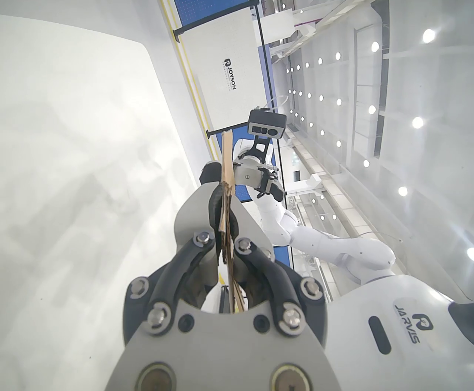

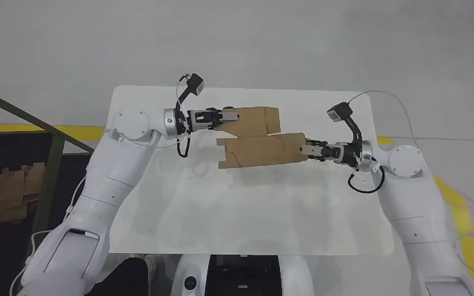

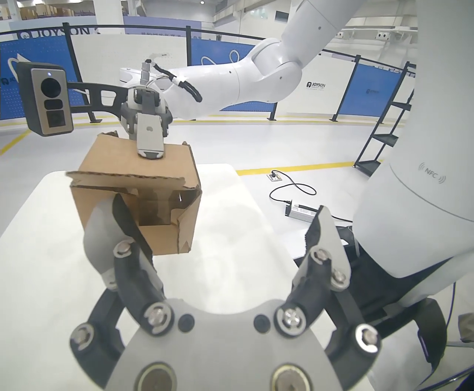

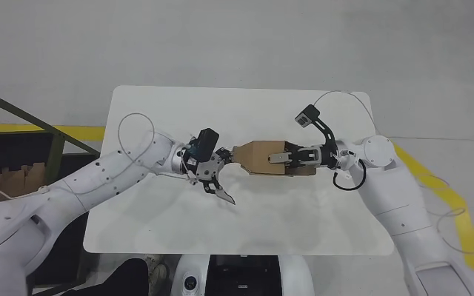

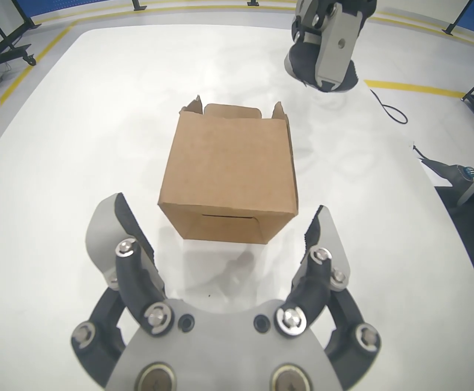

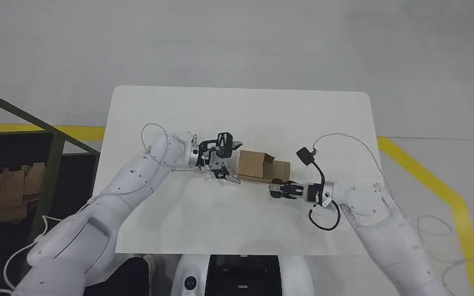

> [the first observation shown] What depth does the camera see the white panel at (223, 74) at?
8.4 feet
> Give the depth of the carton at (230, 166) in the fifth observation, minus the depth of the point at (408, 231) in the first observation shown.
-11.9 feet
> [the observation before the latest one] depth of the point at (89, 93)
0.9 feet
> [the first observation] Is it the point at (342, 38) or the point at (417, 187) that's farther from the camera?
the point at (342, 38)
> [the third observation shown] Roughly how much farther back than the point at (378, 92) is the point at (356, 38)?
2.4 feet
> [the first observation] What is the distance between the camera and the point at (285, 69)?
19.9 feet
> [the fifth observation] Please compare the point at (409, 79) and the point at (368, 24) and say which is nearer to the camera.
the point at (409, 79)
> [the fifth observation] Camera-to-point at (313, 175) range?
0.7 feet
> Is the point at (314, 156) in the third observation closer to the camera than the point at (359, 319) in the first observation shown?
nope
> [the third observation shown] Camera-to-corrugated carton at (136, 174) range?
0.4 feet
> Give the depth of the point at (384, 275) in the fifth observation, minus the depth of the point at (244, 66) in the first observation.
-7.6 feet
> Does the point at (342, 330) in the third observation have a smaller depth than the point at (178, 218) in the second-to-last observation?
yep
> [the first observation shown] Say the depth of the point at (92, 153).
0.9 feet
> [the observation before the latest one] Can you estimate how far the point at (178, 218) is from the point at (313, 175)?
0.6 feet
